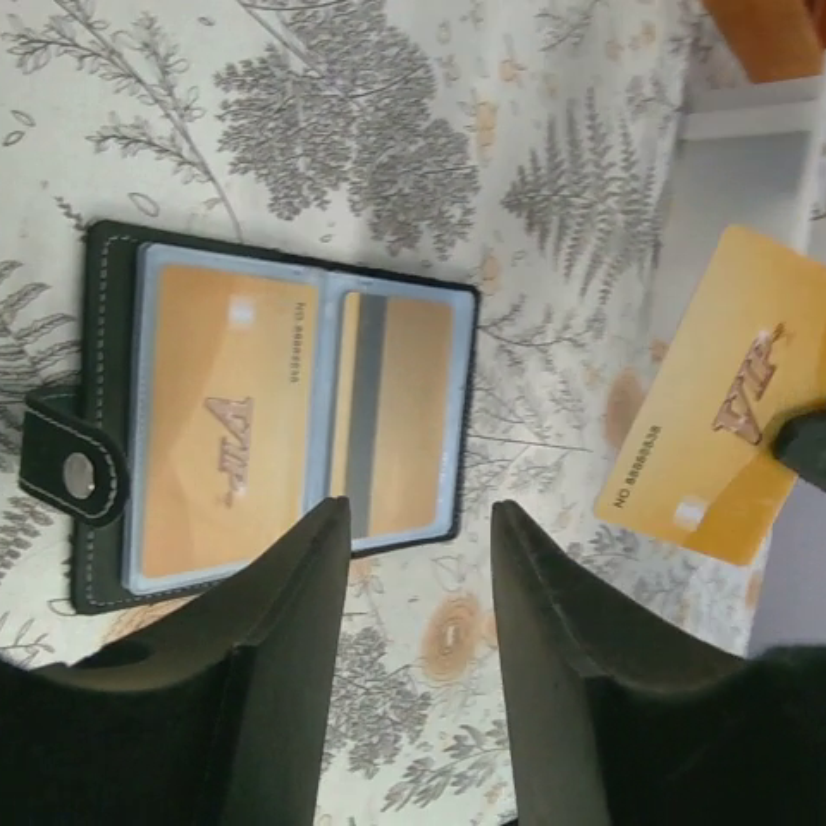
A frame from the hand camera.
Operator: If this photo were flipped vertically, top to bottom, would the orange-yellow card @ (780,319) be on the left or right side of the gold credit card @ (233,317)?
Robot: Right.
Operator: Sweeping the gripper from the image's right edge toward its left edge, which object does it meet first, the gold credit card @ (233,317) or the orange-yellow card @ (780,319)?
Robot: The orange-yellow card.
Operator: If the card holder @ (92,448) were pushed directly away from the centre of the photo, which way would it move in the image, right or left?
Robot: Left.
